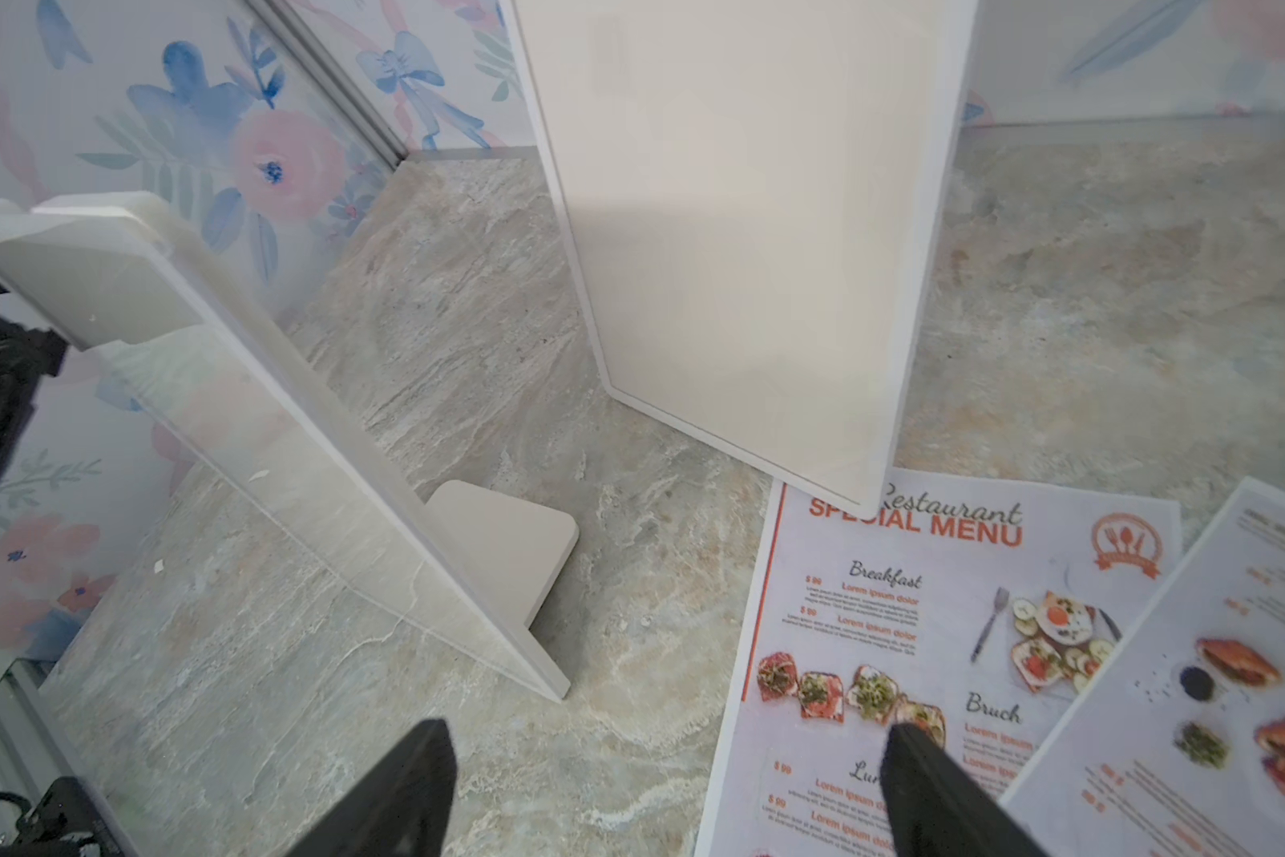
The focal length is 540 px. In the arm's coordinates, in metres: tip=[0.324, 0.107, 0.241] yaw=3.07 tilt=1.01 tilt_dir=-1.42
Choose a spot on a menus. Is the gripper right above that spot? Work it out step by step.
Menus: pixel (943, 592)
Where the gripper would land: (829, 759)
Gap right in the picture ≈ 0.072 m
Gap up in the picture ≈ 0.077 m
Picture right, in the arm's axes = (cos(yaw), sin(yaw)) = (cos(3.07), sin(3.07)) = (-0.997, 0.072)
Picture up, in the arm's axes = (-sin(yaw), cos(yaw)) = (-0.072, -0.997)
Move = gap right * picture right + gap up * picture up = 0.072 * (-0.997, 0.072) + 0.077 * (-0.072, -0.997) = (-0.077, -0.072) m
Goal = tip + move = (0.324, 0.107) + (-0.077, -0.072) = (0.247, 0.035) m
Distance to move = sqrt((-0.077)^2 + (-0.072)^2) = 0.105 m
Lined up (within 0.02 m)? 0.105 >= 0.02, so no
